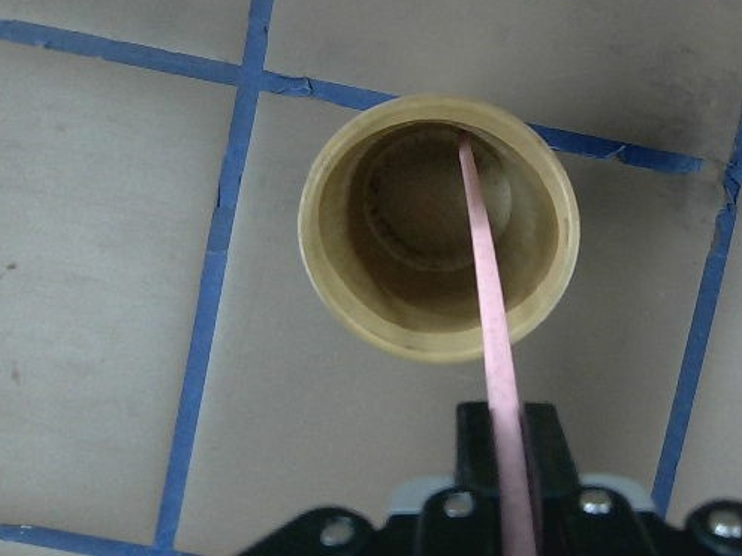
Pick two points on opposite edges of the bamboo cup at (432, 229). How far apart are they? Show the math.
Real span ≈ 8.7 cm
Endpoints: (298, 229), (579, 229)
Span in pixels = 579 - 298 = 281 px
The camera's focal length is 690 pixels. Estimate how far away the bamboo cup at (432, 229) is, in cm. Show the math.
Distance from the camera = focal length * real span / span in pixels = 690 * 8.7 / 281 = 21.4 cm
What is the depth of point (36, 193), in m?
0.325
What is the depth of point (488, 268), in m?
0.207
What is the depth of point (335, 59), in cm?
32.6
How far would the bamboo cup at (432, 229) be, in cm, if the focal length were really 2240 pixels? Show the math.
Distance from the camera = focal length * real span / span in pixels = 2240 * 8.7 / 281 = 69.4 cm
